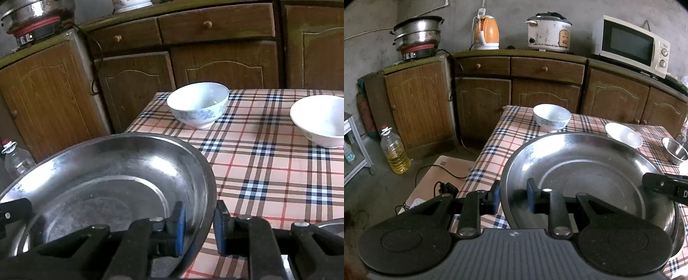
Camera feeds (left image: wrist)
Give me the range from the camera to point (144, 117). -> 64.3 cm
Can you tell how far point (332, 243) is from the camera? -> 6.7 cm
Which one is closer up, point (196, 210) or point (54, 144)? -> Point (196, 210)
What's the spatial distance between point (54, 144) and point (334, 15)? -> 122.0 cm
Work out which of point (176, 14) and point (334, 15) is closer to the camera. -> Point (334, 15)
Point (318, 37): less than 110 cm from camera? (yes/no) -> Yes
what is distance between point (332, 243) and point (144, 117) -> 59.4 cm
